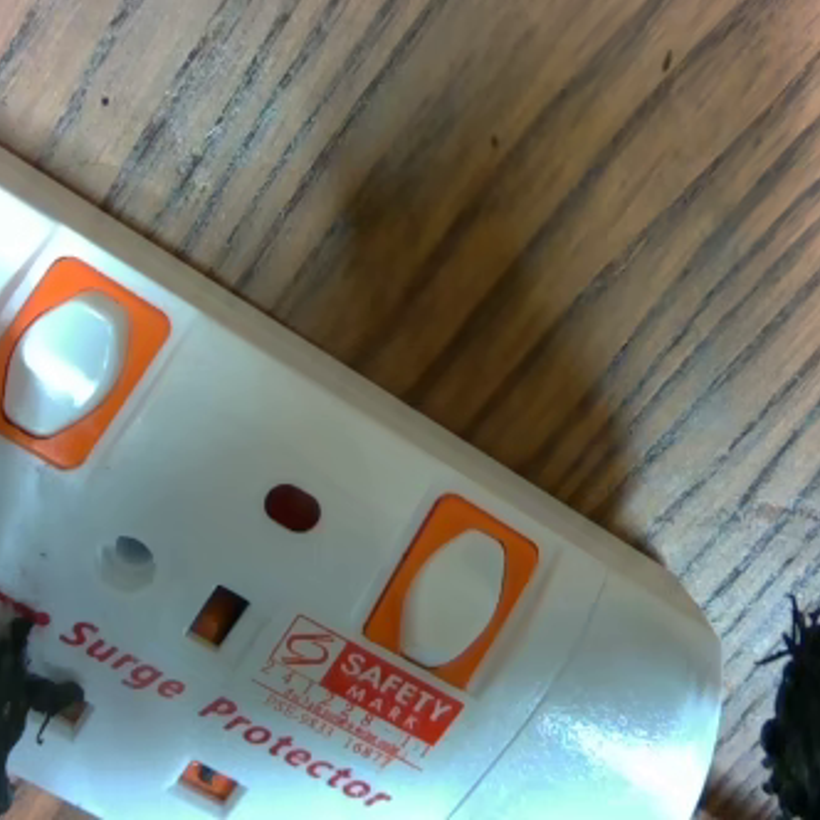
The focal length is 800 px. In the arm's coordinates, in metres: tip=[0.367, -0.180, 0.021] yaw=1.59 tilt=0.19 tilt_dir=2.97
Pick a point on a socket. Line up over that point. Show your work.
Socket: pixel (240, 552)
Going straight down, the gripper lands at: (400, 634)
Offset right in the picture ≈ -0.020 m
Offset up in the picture ≈ 0.010 m
Picture right, in the arm's axes = (cos(yaw), sin(yaw)) = (cos(1.59), sin(1.59)) = (-0.019, 1.000)
Picture up, in the arm's axes = (-sin(yaw), cos(yaw)) = (-1.000, -0.019)
Move = offset right × picture right + offset up × picture up = -0.020 × (-0.019, 1.000) + 0.010 × (-1.000, -0.019) = (-0.010, -0.020) m
Target = tip + move = (0.367, -0.180) + (-0.010, -0.020) = (0.357, -0.200) m
Length of the move = √((-0.010)² + (-0.020)²) = 0.022 m
Lined up already (within 0.02 m)? 0.022 ≥ 0.02, so no
